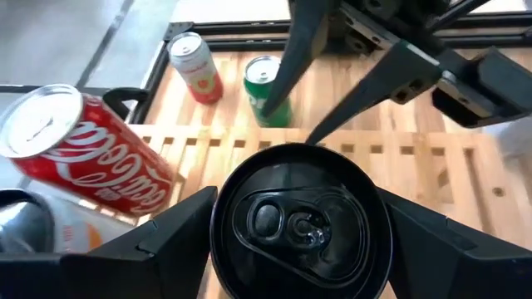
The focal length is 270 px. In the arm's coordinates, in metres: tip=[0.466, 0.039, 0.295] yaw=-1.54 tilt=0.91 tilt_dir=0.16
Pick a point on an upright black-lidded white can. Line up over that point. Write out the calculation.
Upright black-lidded white can: pixel (300, 224)
Spot straight below the gripper: (292, 198)
Offset right in the image ≈ 0.004 m
Offset up in the image ≈ -0.016 m
Image right, in the arm's axes = (cos(yaw), sin(yaw)) = (cos(-1.54), sin(-1.54)) = (0.031, -1.000)
Image up, in the arm's axes = (-sin(yaw), cos(yaw)) = (1.000, 0.031)
Move = offset right × image right + offset up × image up = 0.004 × (0.031, -1.000) + (-0.016) × (1.000, 0.031) = (-0.016, -0.004) m
Target = tip + move = (0.466, 0.039) + (-0.016, -0.004) = (0.450, 0.035) m
Length of the move = √((-0.016)² + (-0.004)²) = 0.016 m
Lined up before moving (within 0.02 m)? 0.016 < 0.02, so yes
